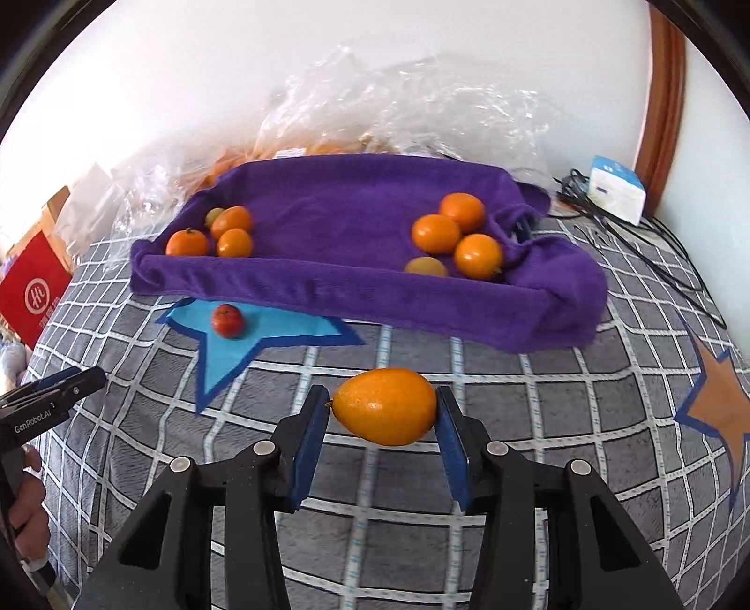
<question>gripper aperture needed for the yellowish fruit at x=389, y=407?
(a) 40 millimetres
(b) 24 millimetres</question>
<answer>a</answer>
